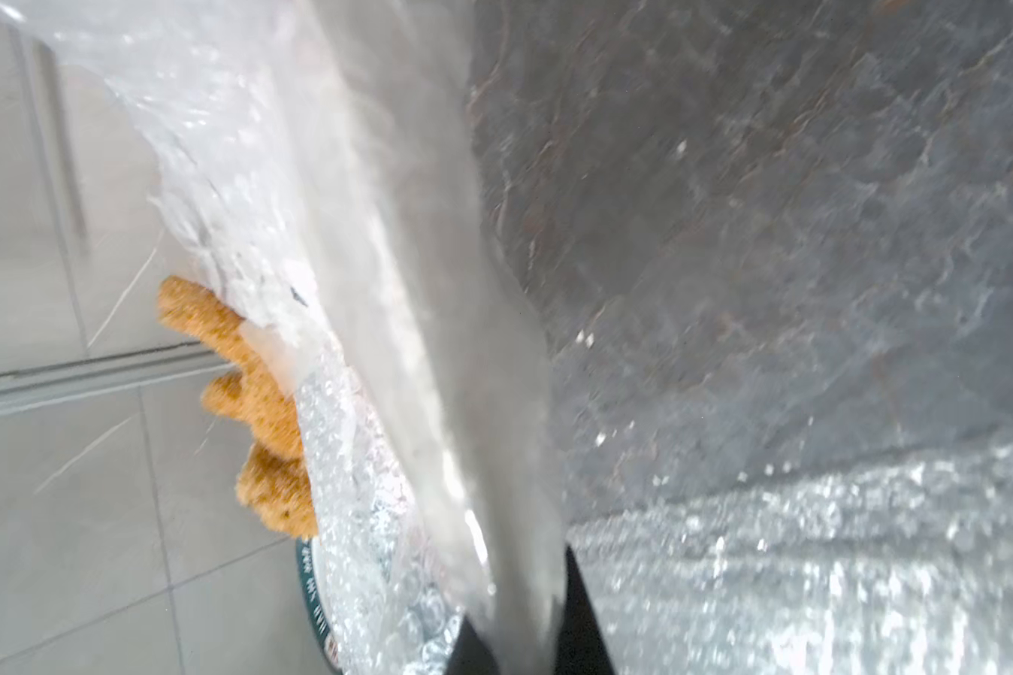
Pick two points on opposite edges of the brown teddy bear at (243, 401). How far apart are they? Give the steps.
True span ≈ 27.7 cm
Endpoints: (191, 282), (304, 537)
Span in pixels = √((304 − 191)² + (537 − 282)²) = 279 px
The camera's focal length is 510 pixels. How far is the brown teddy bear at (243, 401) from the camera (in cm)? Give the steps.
Depth = focal length × true span / span in pixels = 510 × 27.7 / 279 = 50.6 cm
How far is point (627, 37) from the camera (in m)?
0.251
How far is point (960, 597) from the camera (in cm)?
16.6
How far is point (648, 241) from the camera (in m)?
0.250
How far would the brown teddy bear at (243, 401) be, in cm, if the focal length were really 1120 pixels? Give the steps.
Depth = focal length × true span / span in pixels = 1120 × 27.7 / 279 = 111.2 cm
